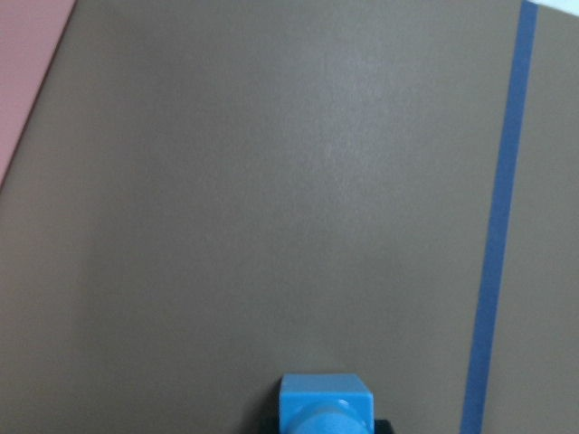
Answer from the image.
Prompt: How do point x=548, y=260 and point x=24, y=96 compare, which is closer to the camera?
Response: point x=24, y=96

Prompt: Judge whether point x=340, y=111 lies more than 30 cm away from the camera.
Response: no

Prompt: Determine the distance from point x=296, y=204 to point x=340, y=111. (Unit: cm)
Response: approximately 5.2 cm

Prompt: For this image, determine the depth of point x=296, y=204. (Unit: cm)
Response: approximately 19.2 cm

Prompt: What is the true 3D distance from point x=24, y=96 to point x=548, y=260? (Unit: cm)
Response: approximately 24.9 cm

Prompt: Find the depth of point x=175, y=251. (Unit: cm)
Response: approximately 18.0 cm

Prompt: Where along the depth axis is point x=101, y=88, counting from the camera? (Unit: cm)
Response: approximately 18.8 cm

